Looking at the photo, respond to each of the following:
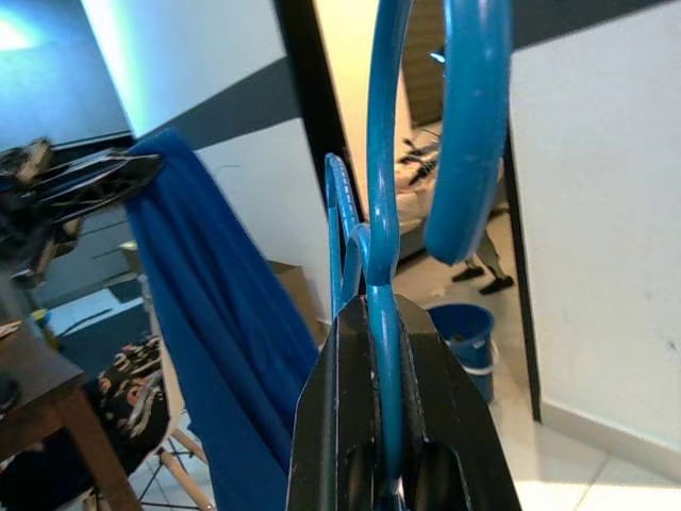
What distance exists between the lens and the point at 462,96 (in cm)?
6.3

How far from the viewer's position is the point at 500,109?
0.206ft

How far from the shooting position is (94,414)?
791 mm

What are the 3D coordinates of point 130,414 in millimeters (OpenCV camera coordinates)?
(-429, 343, 889)

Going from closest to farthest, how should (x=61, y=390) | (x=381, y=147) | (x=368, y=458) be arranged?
(x=368, y=458) → (x=381, y=147) → (x=61, y=390)

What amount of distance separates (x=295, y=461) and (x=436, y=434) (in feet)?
0.07

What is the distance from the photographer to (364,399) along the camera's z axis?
0.07 m

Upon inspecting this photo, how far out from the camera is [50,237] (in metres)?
0.25

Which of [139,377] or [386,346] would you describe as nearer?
[386,346]

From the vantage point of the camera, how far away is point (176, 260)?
25.5 centimetres

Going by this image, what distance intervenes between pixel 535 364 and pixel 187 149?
44.07 inches

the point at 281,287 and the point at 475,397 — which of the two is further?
the point at 281,287

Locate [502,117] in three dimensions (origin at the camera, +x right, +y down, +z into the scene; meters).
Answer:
(0.024, -0.019, 0.064)

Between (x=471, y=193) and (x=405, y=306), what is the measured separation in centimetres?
3.1

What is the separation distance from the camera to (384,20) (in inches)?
3.19

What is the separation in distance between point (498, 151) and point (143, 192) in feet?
0.77

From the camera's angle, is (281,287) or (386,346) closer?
(386,346)

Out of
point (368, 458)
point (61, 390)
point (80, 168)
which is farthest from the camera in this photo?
point (61, 390)

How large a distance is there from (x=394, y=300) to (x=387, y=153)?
0.096ft

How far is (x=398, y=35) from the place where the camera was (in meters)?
0.08

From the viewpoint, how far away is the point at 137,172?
0.25 m

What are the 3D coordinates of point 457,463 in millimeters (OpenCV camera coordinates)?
(17, 30, 61)

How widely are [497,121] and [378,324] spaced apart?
41 mm
